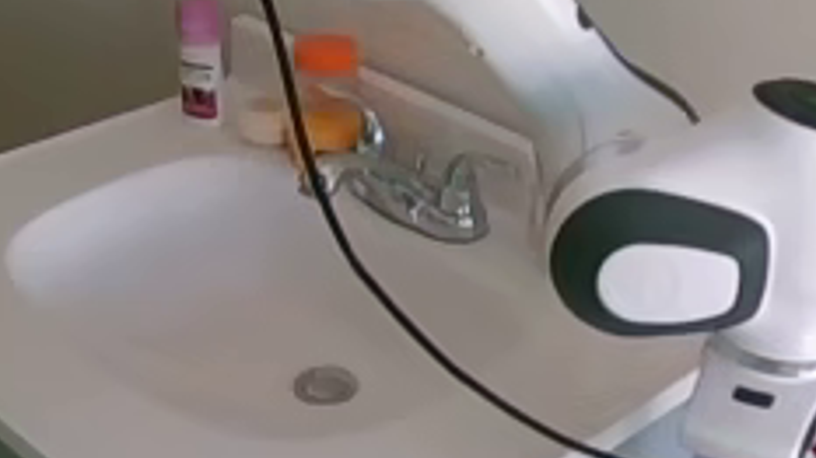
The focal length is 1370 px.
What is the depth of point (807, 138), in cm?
65.7
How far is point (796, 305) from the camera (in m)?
0.702
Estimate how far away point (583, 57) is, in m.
0.746
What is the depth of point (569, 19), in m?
0.735
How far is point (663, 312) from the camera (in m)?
0.683
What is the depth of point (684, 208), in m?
0.663
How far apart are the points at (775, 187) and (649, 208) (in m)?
0.063
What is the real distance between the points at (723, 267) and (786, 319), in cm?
6.0
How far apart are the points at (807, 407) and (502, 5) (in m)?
0.262
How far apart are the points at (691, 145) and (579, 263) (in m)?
0.080
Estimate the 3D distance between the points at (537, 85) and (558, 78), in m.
0.012
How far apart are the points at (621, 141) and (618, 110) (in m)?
0.045
